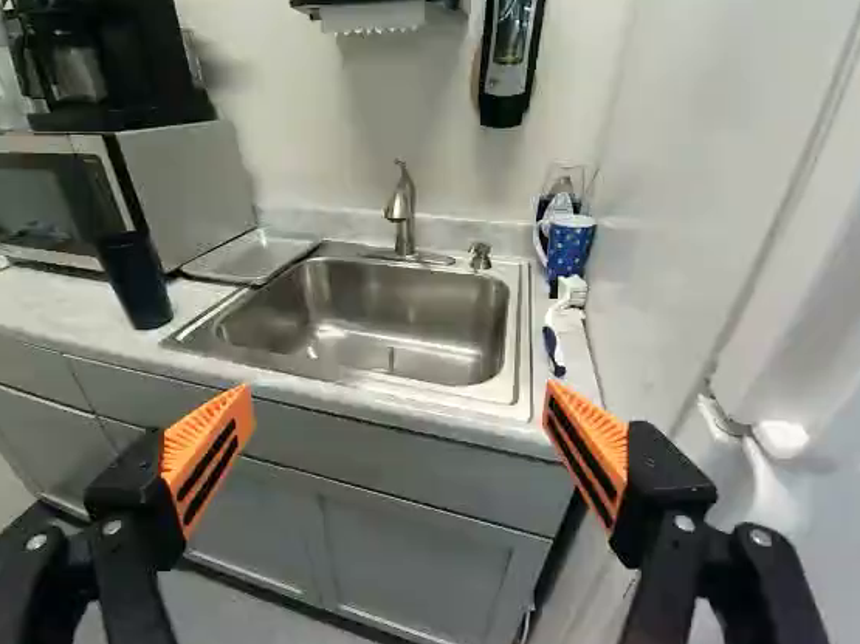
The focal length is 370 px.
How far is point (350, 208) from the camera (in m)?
1.015
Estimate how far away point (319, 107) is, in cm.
91.1
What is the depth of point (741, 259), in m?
0.244
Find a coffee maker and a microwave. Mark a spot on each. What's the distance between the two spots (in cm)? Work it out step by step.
Coffee maker: pixel (99, 45), depth ≈ 70.3 cm
Microwave: pixel (51, 192), depth ≈ 73.9 cm
Gap in the image plane ≈ 30.6 cm
Depth gap = 73.9 - 70.3 = 3.6 cm
Distance = sqrt(gap in the image plane^2 + depth gap^2) = sqrt(30.6^2 + 3.6^2) = 30.8 cm
